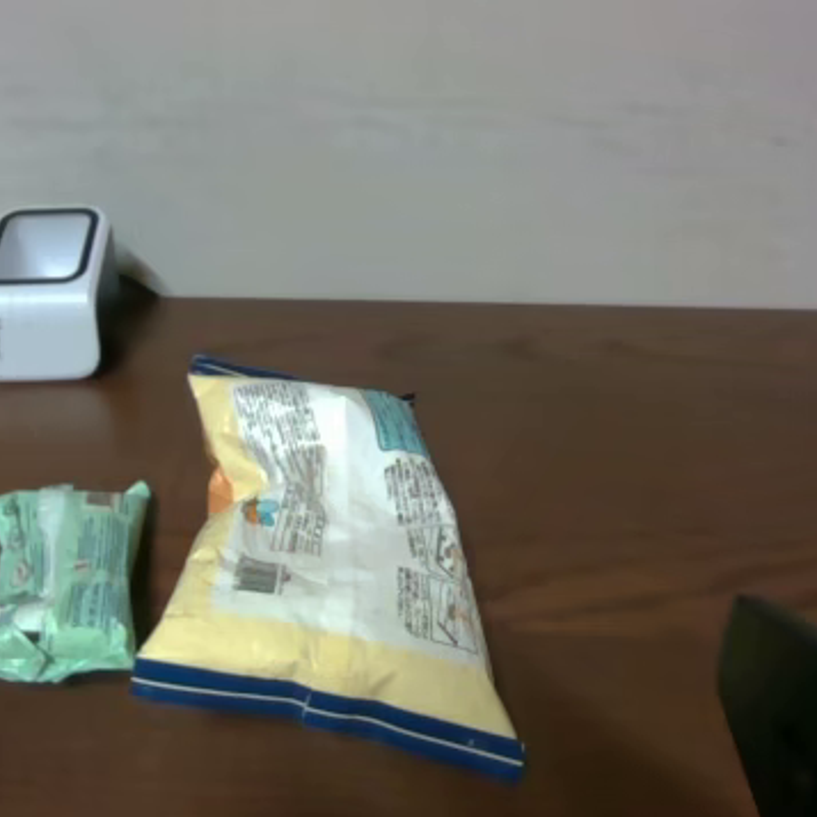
Operator: Quick one, camera's view: which side of the green pack is closer to the gripper, left or right?
Robot: right
Operator: Should a hand pushing the white scanner toward the gripper rest on its left side, camera's view?
Robot: yes
Operator: If a depth image from this camera shows near things brighter, would the green pack appear darker than the white scanner?
Robot: no
Operator: Swinging the camera left or right would put the green pack farther from the centre of view. Which is it?
Robot: right
Operator: Reading the camera's view from left to right, is the gripper reached after the white scanner?
Robot: yes
